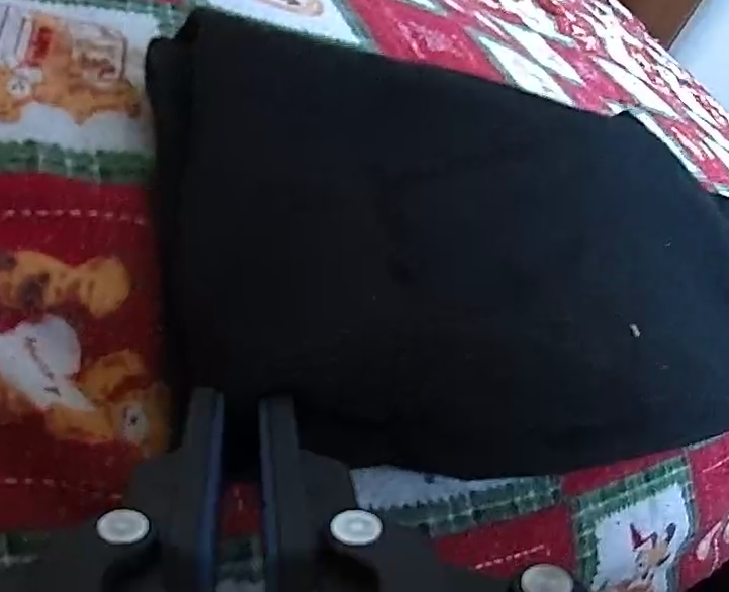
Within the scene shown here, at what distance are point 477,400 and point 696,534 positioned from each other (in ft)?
0.542

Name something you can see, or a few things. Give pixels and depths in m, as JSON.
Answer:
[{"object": "black fleece pants", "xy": [422, 249], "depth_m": 0.167}]

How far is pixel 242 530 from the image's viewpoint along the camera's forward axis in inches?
4.92

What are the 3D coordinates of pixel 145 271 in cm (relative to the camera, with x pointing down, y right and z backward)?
(-0.6, -5.2, -14.1)

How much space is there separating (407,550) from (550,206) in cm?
16.8

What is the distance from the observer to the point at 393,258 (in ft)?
0.521

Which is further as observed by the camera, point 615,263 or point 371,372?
point 615,263

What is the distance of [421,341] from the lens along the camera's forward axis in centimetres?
15.0

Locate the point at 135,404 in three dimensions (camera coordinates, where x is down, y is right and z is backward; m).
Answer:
(0.024, -0.049, -0.127)

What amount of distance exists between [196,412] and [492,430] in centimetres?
8.7

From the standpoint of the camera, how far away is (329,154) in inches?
6.45

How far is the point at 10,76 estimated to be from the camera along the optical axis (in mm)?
147

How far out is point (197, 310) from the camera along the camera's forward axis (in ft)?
0.430

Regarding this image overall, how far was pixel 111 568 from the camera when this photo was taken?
2.58 inches

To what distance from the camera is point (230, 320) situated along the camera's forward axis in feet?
0.425

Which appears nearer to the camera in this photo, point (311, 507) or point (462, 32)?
point (311, 507)

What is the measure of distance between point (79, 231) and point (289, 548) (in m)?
0.097

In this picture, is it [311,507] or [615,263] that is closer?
[311,507]
